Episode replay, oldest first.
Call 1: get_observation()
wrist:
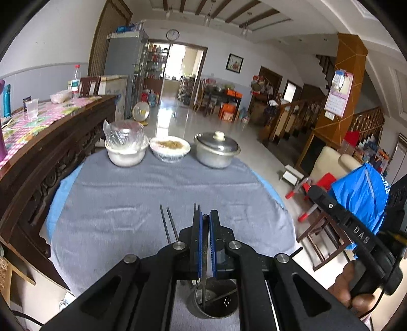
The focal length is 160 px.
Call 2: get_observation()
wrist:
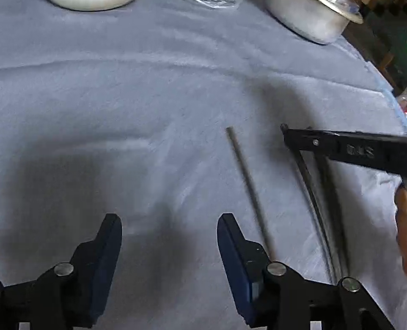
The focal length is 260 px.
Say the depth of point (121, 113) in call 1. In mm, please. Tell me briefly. Maybe 2148 mm.
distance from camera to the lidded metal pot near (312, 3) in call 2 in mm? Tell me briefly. 356 mm from the camera.
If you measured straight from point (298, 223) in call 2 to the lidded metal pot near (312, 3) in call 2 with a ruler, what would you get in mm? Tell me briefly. 367 mm
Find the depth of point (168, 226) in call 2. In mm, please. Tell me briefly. It's about 182 mm away.
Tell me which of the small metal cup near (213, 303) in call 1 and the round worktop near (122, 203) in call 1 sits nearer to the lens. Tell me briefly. I'd say the small metal cup.
